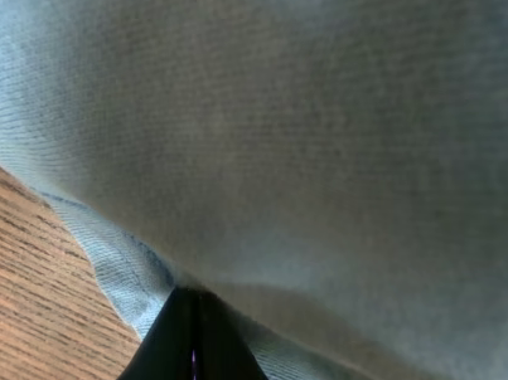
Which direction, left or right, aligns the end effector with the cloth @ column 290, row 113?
I'd say right.

